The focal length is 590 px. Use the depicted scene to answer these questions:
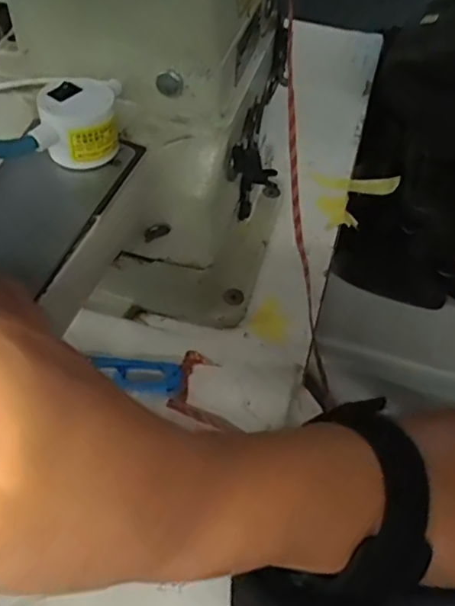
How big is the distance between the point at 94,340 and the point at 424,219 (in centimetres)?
35.8

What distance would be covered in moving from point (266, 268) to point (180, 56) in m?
0.198

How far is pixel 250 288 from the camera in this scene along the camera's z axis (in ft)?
1.481

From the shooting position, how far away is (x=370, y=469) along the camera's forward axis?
0.221m

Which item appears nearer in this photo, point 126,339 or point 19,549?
point 19,549

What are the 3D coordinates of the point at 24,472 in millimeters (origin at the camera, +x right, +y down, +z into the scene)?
(-54, 45, 162)

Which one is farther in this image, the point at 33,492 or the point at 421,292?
the point at 421,292

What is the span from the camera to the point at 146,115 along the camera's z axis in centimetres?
32.0

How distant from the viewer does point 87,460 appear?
0.565ft

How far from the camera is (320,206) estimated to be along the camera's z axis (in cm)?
51.7

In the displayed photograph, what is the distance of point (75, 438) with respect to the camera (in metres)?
0.172

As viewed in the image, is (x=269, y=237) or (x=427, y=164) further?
(x=427, y=164)

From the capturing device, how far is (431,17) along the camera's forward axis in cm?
58.0

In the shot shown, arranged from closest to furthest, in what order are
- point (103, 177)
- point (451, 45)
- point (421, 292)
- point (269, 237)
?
point (103, 177) < point (269, 237) < point (451, 45) < point (421, 292)

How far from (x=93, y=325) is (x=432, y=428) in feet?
0.746

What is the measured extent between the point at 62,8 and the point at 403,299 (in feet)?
1.702

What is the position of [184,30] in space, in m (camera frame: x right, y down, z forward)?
(-0.021, -0.135, 0.286)

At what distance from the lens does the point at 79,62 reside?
0.316 m

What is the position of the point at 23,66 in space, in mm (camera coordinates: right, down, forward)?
(-115, -133, 329)

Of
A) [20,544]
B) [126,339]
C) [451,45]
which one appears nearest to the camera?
[20,544]

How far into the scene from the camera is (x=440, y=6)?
1.949 ft

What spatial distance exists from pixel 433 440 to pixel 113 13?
0.268m

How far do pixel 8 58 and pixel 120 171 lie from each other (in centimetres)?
10.2
